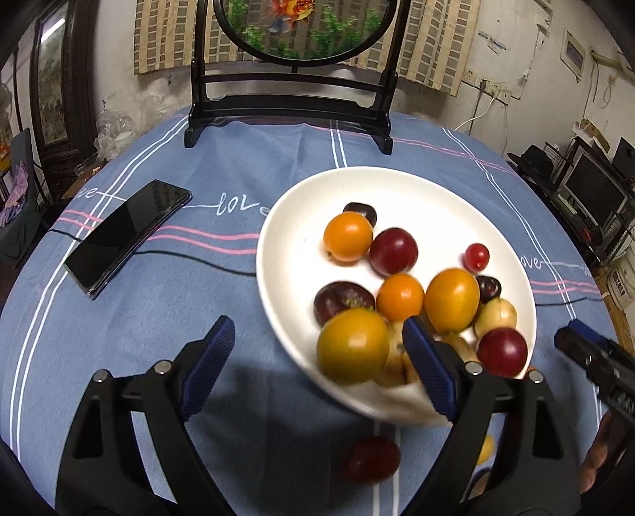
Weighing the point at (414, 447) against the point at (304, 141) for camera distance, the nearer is the point at (414, 447).
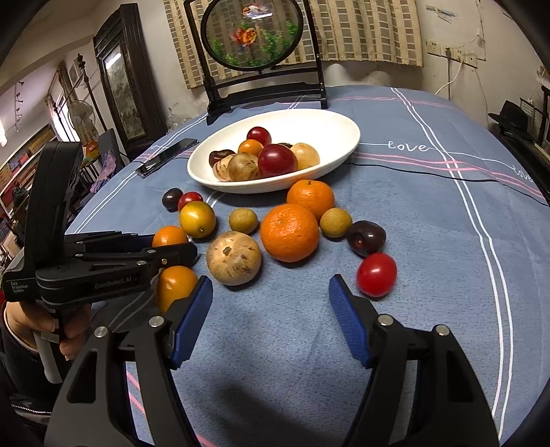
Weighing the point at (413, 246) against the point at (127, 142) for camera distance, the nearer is the point at (413, 246).
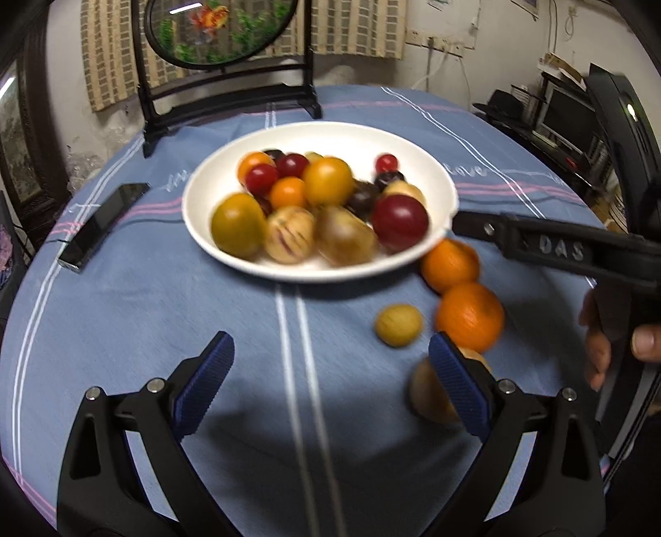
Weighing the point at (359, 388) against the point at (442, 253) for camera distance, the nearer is the point at (359, 388).
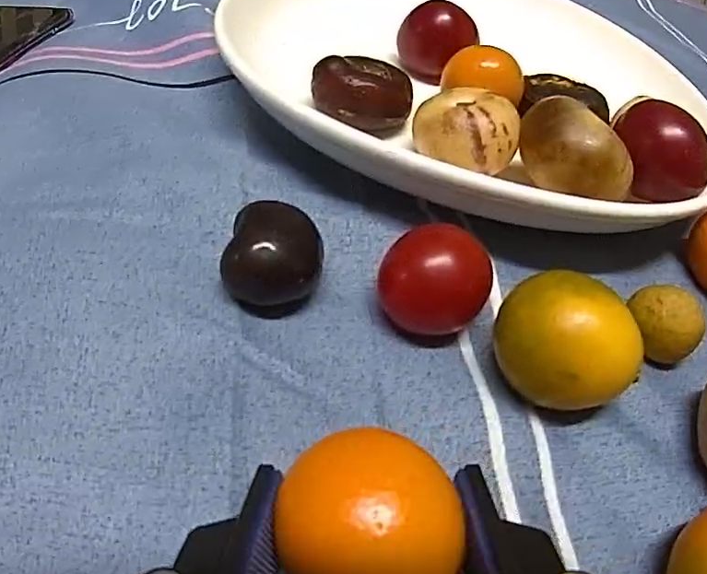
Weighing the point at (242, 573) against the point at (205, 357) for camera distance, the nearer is the point at (242, 573).
